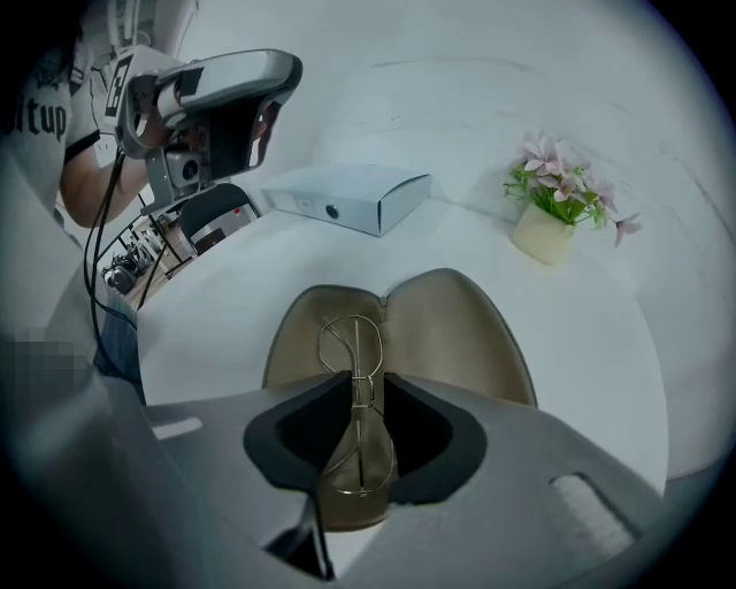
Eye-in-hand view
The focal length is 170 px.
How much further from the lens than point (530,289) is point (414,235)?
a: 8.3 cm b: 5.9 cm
a
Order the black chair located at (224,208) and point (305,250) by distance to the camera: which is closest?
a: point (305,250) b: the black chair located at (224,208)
a
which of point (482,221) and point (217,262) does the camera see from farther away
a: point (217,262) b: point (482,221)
b
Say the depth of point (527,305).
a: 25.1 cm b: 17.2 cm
b
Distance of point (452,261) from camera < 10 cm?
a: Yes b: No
b
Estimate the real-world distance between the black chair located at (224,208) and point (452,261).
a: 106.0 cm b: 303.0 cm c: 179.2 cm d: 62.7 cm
a
